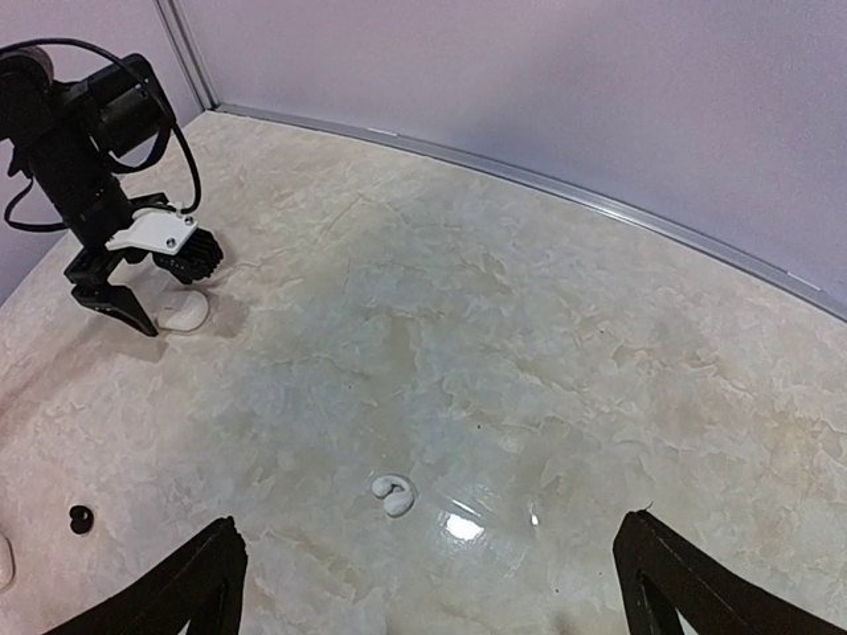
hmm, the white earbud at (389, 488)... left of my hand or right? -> left
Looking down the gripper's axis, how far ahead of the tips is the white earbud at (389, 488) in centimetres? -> 14.7 cm
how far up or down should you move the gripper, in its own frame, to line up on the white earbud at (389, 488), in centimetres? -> down 13.6 cm
